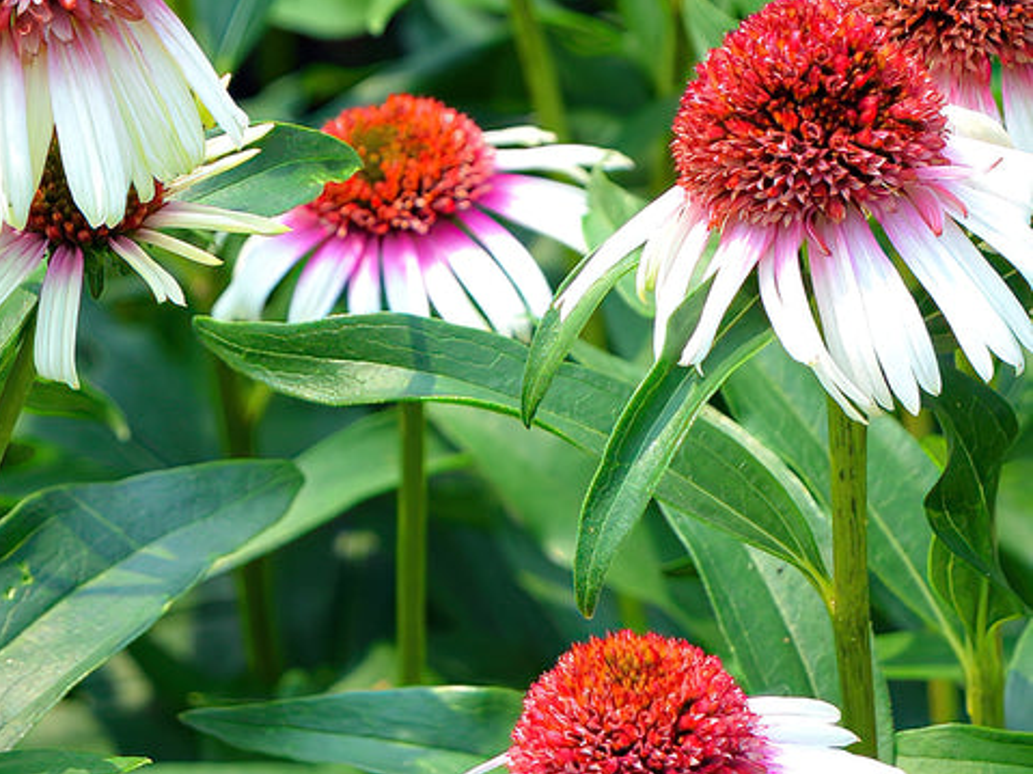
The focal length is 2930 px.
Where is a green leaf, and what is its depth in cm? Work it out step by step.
Position in the image: (376, 727)
Endpoints: (182, 719), (510, 727)
Span in the image = √((510 - 182)² + (727 - 719)²) = 328 px
Real span ≈ 5.3 cm
Distance = focal length × real span / span in the image = 2930 × 5.3 / 328 = 47.3 cm
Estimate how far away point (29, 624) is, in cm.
48.3
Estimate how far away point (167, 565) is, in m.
0.48
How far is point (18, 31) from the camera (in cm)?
41.4
